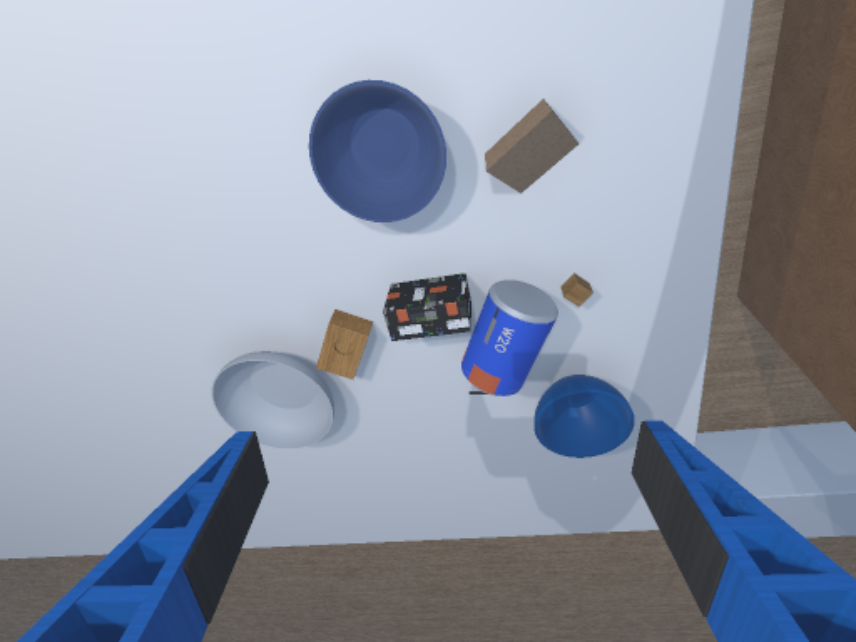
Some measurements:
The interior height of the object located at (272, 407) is 0.041 m.
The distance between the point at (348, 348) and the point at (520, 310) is 0.210 m.
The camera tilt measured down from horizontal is 55 deg.
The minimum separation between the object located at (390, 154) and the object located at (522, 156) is 0.034 m.
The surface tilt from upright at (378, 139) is 90 deg.
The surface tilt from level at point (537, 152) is 46 deg.
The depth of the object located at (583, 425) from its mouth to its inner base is 0.055 m.
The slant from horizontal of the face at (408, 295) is 90 deg.
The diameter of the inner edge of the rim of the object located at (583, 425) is 0.104 m.
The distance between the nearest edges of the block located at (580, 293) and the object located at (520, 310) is 0.011 m.
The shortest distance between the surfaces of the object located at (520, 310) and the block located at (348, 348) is 0.110 m.
